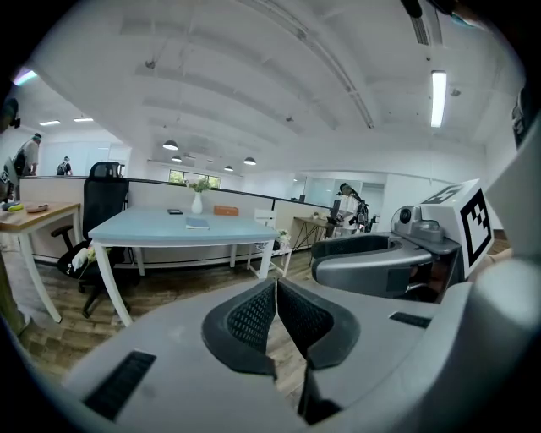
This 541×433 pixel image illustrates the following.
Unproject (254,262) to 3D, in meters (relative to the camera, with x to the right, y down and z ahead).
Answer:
(-0.274, 0.698, 1.837)

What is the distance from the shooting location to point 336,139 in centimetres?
342.3

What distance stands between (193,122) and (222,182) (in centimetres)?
301.3

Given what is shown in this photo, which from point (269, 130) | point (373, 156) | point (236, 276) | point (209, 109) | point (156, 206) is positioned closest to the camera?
point (156, 206)

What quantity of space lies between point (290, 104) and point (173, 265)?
4.303 meters

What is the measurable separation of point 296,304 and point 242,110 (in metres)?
4.786

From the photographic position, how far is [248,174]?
19.759 ft

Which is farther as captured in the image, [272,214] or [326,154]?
[326,154]

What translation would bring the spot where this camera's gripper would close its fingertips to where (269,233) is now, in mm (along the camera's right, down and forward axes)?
(-38, 80, 835)

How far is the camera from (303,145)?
14.102 ft

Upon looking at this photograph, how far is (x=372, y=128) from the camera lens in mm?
2484

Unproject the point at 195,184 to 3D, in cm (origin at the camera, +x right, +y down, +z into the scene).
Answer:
(-68.7, -27.7, 101.8)

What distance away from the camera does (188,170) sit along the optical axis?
18.146 feet

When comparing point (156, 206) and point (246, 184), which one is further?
point (246, 184)

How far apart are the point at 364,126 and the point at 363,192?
2.368m

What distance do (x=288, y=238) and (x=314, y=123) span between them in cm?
393.4

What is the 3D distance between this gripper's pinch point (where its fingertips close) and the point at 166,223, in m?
0.892

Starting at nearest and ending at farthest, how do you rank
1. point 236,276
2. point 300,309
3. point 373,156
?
point 300,309
point 236,276
point 373,156

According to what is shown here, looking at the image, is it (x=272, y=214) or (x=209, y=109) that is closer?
(x=272, y=214)

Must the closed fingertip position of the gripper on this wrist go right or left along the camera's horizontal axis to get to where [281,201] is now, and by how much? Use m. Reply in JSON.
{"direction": "right", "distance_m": 0.116}

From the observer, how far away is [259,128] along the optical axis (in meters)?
4.310

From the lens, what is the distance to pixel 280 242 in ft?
4.914

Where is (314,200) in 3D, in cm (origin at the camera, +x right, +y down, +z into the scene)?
(181.1, -70.8, 551.2)

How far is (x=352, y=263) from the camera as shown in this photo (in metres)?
0.080

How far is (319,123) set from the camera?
3.424 m

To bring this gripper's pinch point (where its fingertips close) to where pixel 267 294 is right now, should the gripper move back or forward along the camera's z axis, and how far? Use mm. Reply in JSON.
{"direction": "back", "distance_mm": 22}

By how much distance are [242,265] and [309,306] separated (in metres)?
1.809
